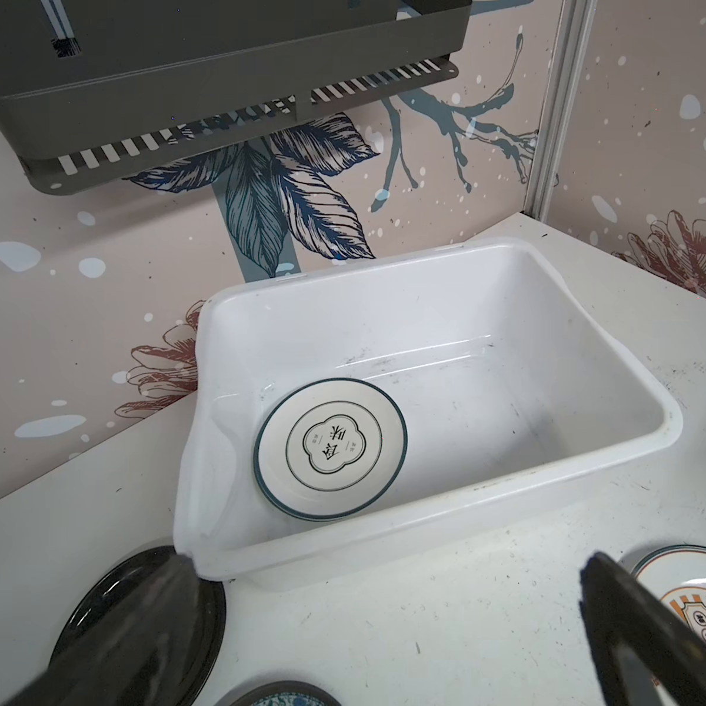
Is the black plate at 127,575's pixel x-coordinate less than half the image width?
yes

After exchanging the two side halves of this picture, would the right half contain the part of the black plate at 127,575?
yes

